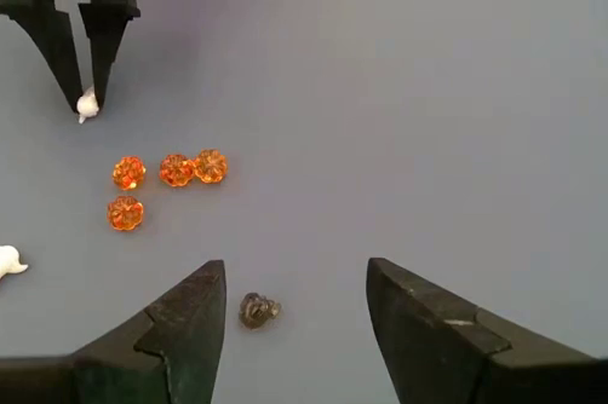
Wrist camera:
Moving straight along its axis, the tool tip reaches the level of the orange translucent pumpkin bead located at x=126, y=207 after 0.145 m.
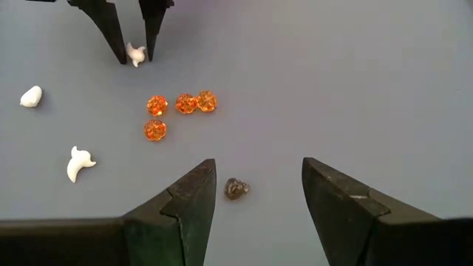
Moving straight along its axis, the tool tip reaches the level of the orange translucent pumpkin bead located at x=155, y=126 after 0.146 m.
